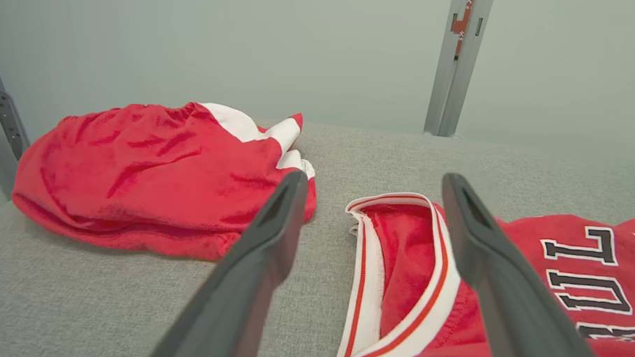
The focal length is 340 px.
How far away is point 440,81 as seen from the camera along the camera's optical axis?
700 millimetres

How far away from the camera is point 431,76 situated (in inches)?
27.38

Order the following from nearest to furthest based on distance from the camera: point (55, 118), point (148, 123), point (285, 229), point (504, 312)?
point (504, 312), point (285, 229), point (148, 123), point (55, 118)

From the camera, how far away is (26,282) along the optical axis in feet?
0.795

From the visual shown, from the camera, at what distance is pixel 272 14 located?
2.207ft

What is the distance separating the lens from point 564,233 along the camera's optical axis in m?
0.207

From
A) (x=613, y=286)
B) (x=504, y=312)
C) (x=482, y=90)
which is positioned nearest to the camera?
(x=504, y=312)

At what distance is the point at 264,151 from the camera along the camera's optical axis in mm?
301

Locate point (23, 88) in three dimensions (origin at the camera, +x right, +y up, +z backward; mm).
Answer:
(-657, 202, -820)

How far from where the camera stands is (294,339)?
20.7 centimetres

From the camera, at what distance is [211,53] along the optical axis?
28.70 inches

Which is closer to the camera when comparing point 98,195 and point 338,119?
point 98,195

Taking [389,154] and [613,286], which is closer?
[613,286]

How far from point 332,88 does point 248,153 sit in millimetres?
479

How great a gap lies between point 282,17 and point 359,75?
19.1cm

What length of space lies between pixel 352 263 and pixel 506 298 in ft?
0.627

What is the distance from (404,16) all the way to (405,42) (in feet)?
0.162

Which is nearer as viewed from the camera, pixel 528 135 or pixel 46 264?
pixel 46 264

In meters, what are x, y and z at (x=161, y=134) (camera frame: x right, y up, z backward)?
(-0.150, 0.044, -0.352)

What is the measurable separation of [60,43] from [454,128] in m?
0.867

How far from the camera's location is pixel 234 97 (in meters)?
0.775

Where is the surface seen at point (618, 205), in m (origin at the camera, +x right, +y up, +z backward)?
(0.319, -0.030, -0.318)

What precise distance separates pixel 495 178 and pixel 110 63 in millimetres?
794
